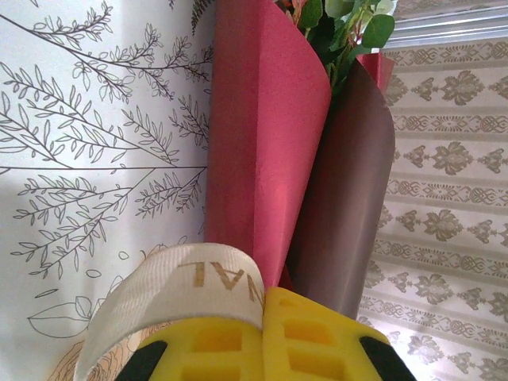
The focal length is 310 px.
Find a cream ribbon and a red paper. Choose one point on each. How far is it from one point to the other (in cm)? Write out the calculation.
Cream ribbon: at (198, 279), depth ≈ 7.5 cm
Red paper: at (271, 86), depth ≈ 12.6 cm
Difference in the image plane ≈ 6.7 cm
Depth difference = 12.6 - 7.5 = 5.1 cm
Distance = sqrt(difference in the image plane^2 + depth difference^2) = sqrt(6.7^2 + 5.1^2) = 8.4 cm
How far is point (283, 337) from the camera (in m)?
0.065
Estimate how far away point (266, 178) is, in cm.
13.3
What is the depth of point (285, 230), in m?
0.145
